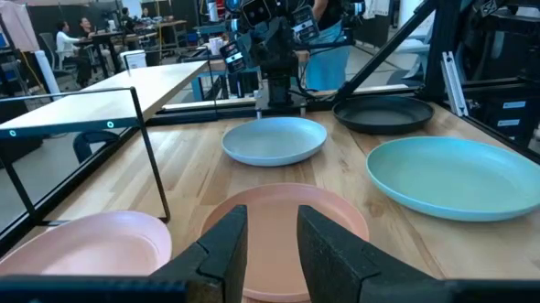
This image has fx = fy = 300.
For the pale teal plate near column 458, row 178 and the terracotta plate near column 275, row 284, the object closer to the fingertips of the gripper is the terracotta plate.
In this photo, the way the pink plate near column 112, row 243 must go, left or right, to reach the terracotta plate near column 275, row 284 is right.
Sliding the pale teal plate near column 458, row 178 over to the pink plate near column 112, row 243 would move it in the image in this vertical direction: down.
